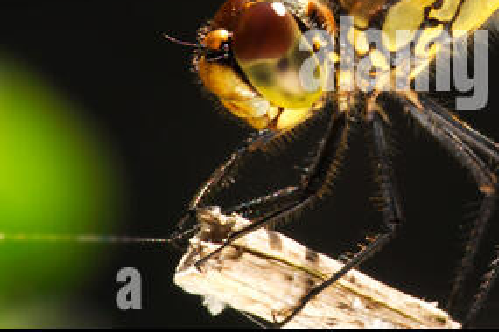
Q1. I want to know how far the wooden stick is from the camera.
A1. From the lens, the wooden stick is about 5.7 cm away.

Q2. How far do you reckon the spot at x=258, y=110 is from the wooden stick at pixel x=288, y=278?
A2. The wooden stick at pixel x=288, y=278 lies at a distance from the spot at x=258, y=110 of about 0.7 cm.

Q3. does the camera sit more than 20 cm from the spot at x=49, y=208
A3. No.

